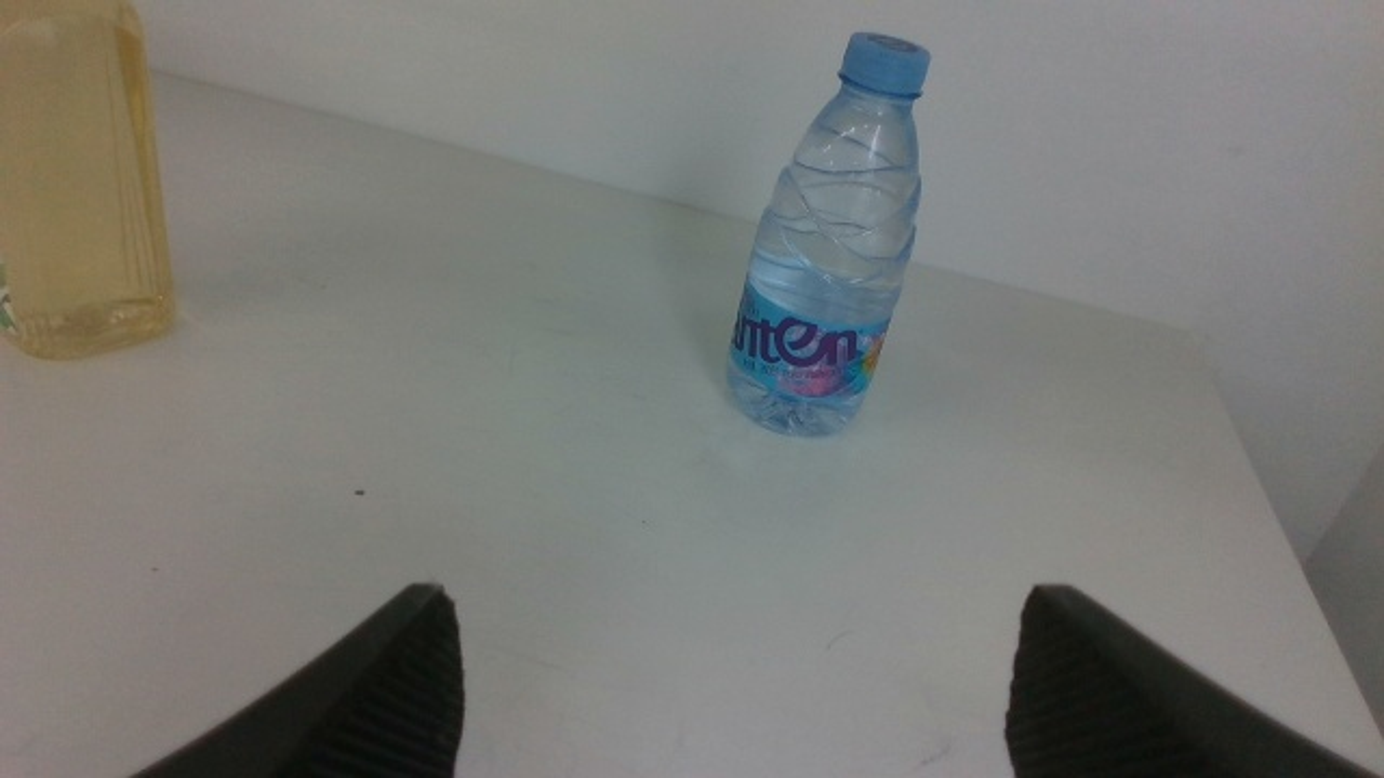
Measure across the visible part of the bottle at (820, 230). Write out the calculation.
Actual span: about 6.1 cm
Opposite edges: (763, 215), (910, 254)
Span in the image = sqrt((910 - 763)^2 + (254 - 215)^2) = 152 px
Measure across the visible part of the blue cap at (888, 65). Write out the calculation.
Actual span: about 3.0 cm
Opposite edges: (845, 53), (924, 75)
Span in the image = sqrt((924 - 845)^2 + (75 - 53)^2) = 82 px
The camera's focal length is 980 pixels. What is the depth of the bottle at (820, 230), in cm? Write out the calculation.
Depth = focal length * actual span / span in the image = 980 * 6.1 / 152 = 39.3 cm
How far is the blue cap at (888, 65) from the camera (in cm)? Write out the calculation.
Depth = focal length * actual span / span in the image = 980 * 3.0 / 82 = 35.9 cm
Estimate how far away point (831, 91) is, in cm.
58.5
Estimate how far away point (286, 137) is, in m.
0.606
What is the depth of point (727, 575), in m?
0.349
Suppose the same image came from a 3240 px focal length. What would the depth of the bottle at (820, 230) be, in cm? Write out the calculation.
Depth = focal length * actual span / span in the image = 3240 * 6.1 / 152 = 130.0 cm
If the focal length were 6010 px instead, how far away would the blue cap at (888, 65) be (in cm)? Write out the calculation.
Depth = focal length * actual span / span in the image = 6010 * 3.0 / 82 = 219.9 cm
